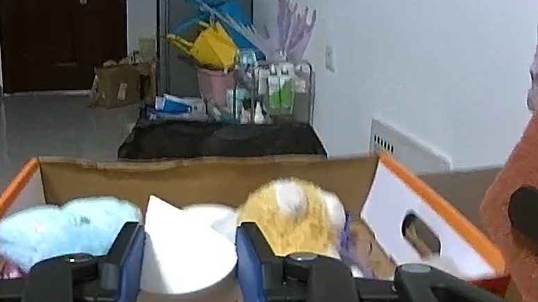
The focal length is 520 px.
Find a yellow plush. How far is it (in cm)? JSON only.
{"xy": [289, 210], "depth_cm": 28.3}
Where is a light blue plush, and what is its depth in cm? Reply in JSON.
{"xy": [57, 231], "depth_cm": 27.7}
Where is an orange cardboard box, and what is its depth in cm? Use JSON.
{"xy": [431, 234], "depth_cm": 35.6}
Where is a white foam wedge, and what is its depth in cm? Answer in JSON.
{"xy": [178, 279], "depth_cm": 14.1}
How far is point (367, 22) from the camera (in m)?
1.552
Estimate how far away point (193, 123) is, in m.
1.300
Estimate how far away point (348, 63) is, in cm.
170.8
